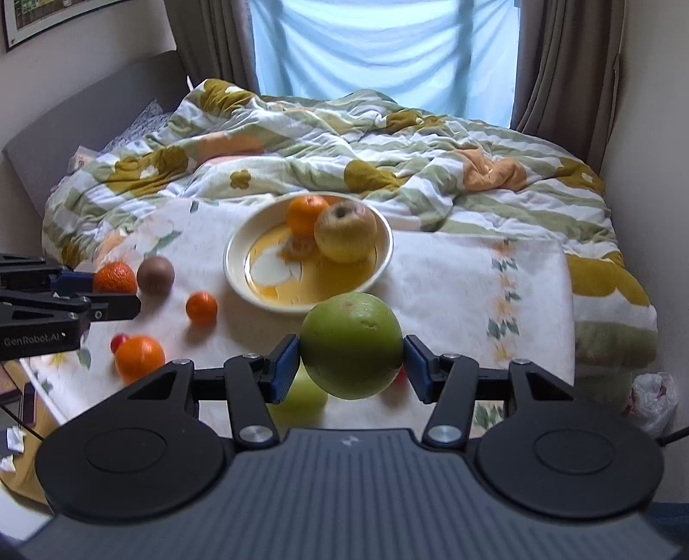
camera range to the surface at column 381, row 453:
5.2 cm
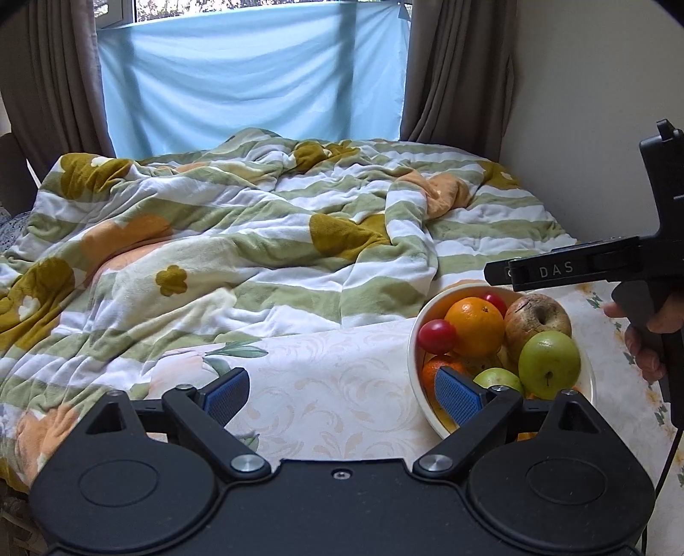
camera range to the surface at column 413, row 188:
77.3 cm
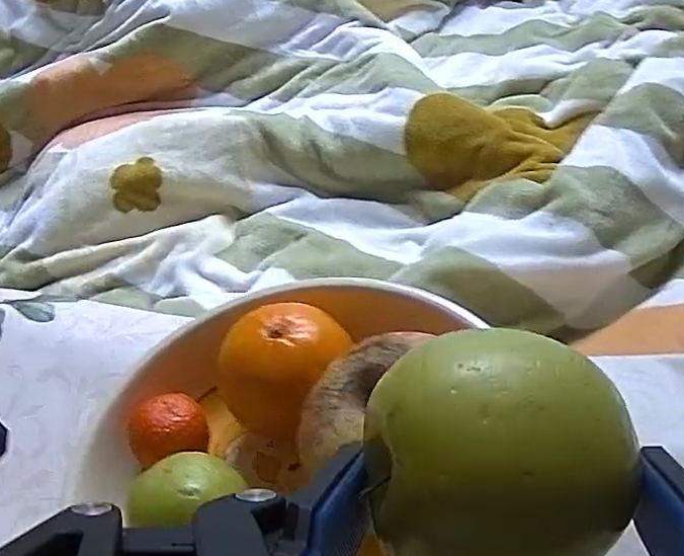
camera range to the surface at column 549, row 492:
10.9 cm
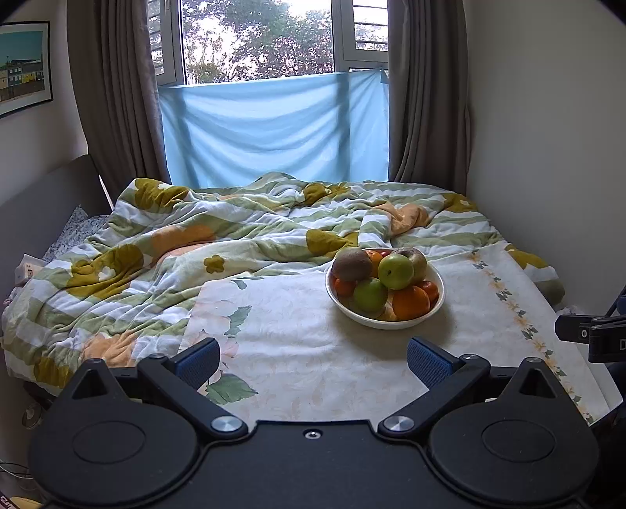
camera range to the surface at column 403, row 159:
146.5 cm
